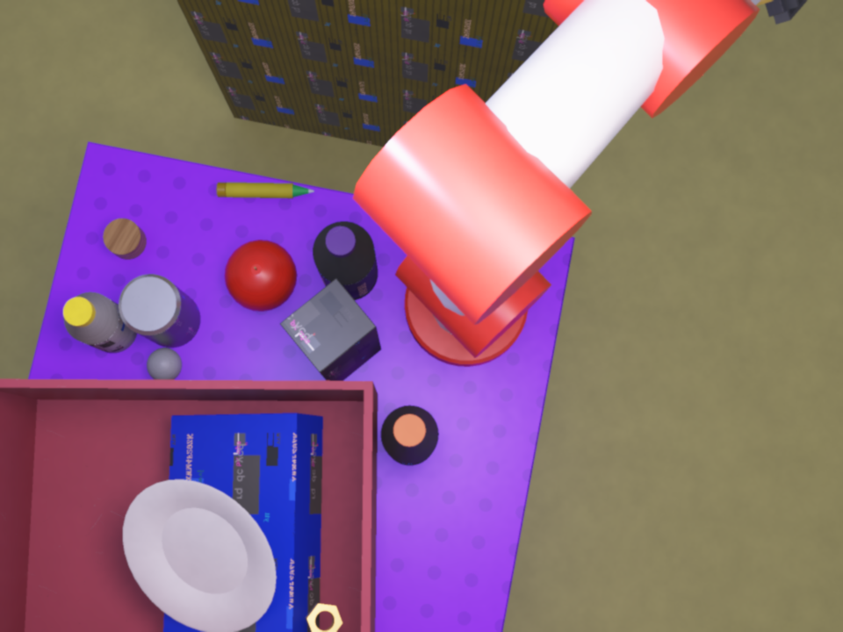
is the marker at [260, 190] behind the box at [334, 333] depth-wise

yes

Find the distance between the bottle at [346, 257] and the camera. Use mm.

1161

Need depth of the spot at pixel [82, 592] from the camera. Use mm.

1260

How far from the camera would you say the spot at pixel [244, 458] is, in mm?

1192

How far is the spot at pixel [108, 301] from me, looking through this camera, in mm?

1208

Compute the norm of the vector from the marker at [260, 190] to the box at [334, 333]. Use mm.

281

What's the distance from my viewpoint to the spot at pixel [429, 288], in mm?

1105

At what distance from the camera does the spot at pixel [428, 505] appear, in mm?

1280

